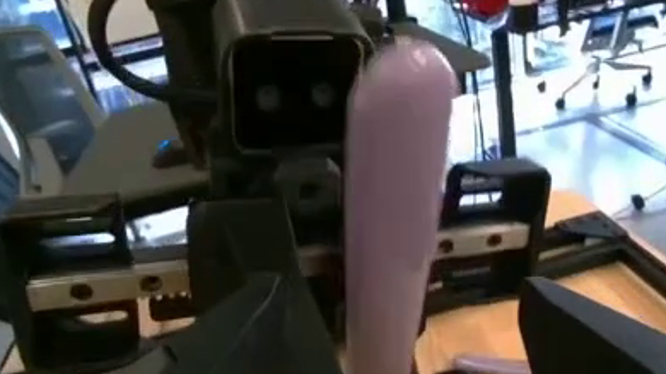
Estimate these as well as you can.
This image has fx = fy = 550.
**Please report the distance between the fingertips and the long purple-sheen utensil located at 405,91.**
about 4.7cm

